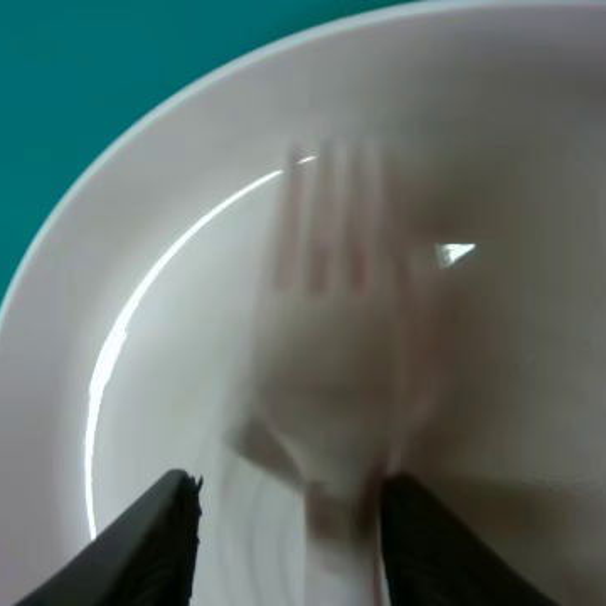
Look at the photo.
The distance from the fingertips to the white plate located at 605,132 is 74 millimetres.
